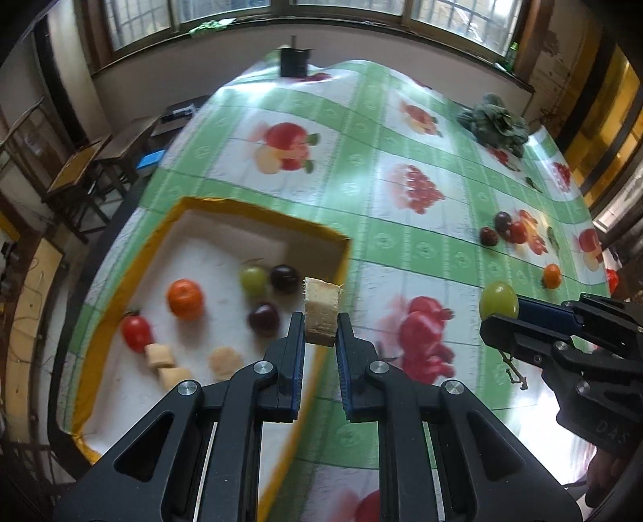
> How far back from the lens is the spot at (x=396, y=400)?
6.3 centimeters
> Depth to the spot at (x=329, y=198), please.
28.5 centimeters
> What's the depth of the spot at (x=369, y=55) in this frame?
87.3 centimeters
